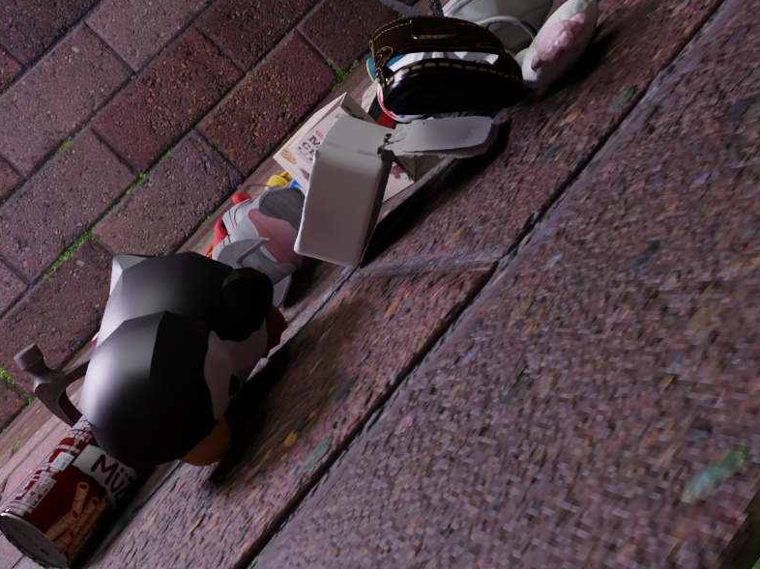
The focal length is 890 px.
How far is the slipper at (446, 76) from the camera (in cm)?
69.1
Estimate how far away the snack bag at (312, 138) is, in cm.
87.7
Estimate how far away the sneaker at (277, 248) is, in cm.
88.2
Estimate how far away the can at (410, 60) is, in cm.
96.9
